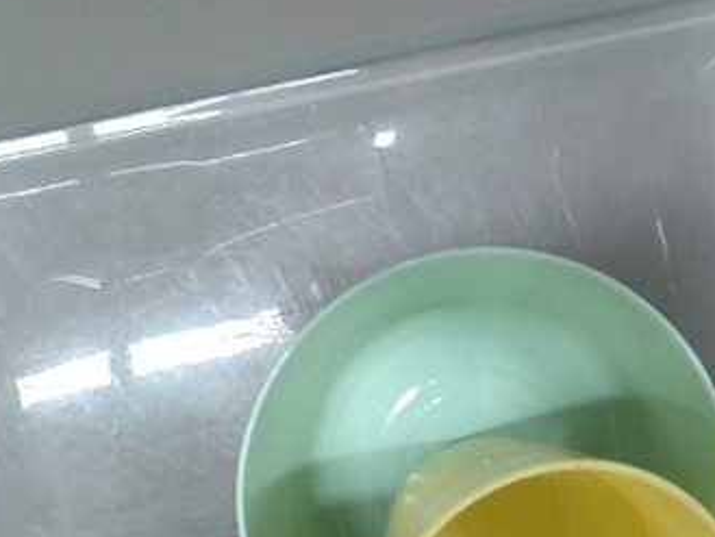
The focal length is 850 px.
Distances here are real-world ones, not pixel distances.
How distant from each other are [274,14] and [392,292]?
77 millimetres

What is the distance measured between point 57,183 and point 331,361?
3.83 inches

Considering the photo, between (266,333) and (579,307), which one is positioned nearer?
(579,307)

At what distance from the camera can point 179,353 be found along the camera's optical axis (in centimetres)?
25.5

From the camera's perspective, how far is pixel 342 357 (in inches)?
9.70

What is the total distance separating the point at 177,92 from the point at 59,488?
0.122 meters

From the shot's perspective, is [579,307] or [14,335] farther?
[14,335]

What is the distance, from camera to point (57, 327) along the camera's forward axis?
25.8cm

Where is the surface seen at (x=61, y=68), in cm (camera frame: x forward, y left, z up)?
(22.1, 7.2, 4.9)

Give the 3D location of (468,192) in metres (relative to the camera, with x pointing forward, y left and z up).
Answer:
(0.250, -0.033, 0.022)

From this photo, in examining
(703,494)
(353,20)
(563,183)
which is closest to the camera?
(703,494)

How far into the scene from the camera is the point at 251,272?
0.834 feet

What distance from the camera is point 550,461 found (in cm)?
15.6

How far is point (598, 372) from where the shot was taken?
239mm

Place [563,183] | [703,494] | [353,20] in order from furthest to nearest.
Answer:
1. [563,183]
2. [353,20]
3. [703,494]

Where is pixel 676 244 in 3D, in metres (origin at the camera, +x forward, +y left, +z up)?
(0.244, -0.095, 0.007)

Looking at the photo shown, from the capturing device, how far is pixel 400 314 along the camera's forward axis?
0.246 m

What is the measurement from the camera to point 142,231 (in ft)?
0.844

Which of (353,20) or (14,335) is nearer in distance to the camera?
(353,20)

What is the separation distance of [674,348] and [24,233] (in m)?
0.188

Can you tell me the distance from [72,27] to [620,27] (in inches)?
5.89

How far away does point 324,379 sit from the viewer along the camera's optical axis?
0.800ft

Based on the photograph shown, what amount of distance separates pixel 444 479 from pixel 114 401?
0.115m
